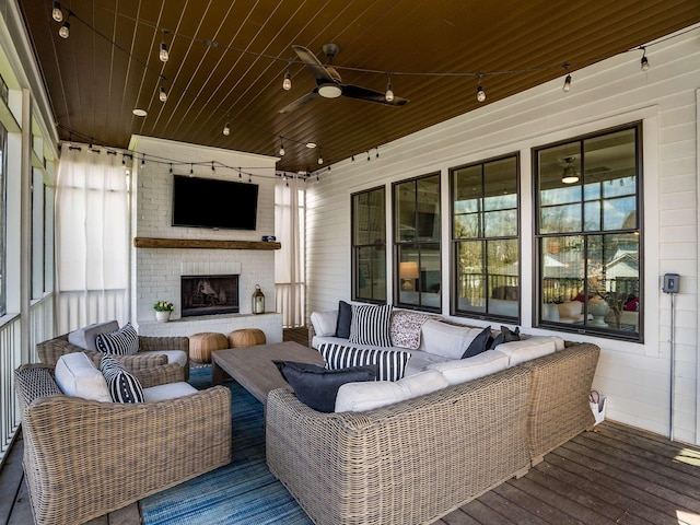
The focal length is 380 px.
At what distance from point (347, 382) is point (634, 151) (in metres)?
3.31

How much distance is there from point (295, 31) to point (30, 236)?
9.42ft

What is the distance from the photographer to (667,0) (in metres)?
2.66

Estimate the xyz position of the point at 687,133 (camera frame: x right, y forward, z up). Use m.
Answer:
(2.74, 3.05, 1.05)

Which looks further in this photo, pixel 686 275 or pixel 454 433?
pixel 686 275

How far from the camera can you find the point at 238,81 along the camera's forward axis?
3.87m

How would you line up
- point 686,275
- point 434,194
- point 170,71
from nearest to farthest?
point 686,275 < point 170,71 < point 434,194

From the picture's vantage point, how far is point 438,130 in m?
5.14

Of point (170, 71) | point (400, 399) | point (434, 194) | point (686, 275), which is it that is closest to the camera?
point (400, 399)

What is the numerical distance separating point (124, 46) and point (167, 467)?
3358 millimetres

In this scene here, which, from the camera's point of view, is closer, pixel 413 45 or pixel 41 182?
pixel 413 45

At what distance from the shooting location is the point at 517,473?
256cm

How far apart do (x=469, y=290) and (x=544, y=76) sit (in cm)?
250

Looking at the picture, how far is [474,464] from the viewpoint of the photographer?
2.25 metres

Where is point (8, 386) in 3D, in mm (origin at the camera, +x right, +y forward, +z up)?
(-2708, 2975, -984)

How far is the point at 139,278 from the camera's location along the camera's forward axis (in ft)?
19.0

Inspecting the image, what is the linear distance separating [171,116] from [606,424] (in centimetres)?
594

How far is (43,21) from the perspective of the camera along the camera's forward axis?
2.91 metres

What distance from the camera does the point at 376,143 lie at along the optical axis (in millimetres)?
6004

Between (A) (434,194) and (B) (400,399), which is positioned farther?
(A) (434,194)

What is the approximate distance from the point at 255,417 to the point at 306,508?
1578 mm

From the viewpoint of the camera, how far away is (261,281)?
6.88 m

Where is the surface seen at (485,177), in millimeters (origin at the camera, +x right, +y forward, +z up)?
(1664, 4625, 1044)
